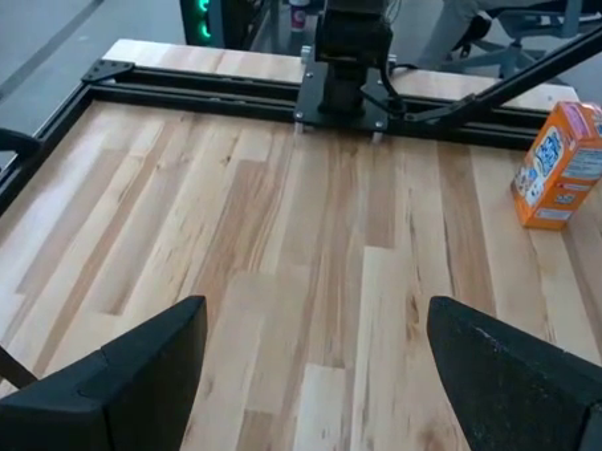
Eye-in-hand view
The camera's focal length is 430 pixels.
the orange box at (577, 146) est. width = 3.0 in
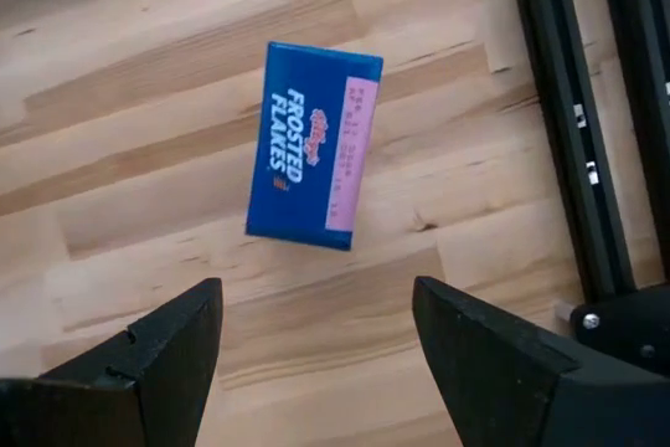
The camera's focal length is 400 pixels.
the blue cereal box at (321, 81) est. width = 1.5 in
